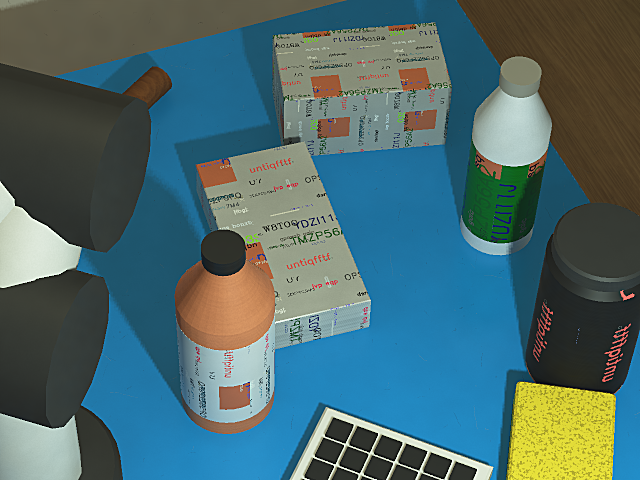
Query: What's the depth to the point at (1, 114)? Use feet. Roughly is fine.
Result: 3 ft
Query: Could you estimate how far the bottle located at (226, 337) is from the camera? Use feet. Roughly is fine.
Result: 4 ft
Query: i need the depth for the box located at (288, 239)
Use feet. Roughly is fine.
Result: 4 ft
Query: Camera distance of the jar located at (587, 300)? Use feet. Roughly is fine.
Result: 4 ft
Query: From the camera, how far is the point at (237, 173)? Use feet. Roughly is fine.
Result: 5 ft
Query: What distance separates the point at (46, 188) from the camera? Use feet. Roughly is fine.
Result: 3 ft
